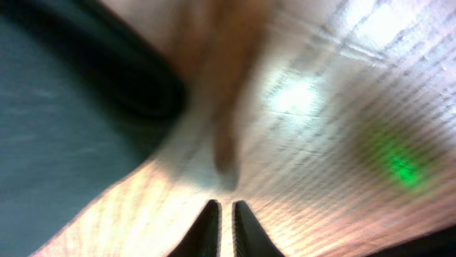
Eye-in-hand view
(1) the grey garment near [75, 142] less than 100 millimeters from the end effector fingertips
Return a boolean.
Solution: true
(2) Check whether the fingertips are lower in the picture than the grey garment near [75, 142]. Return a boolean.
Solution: true
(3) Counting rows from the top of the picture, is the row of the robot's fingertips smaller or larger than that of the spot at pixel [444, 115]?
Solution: larger
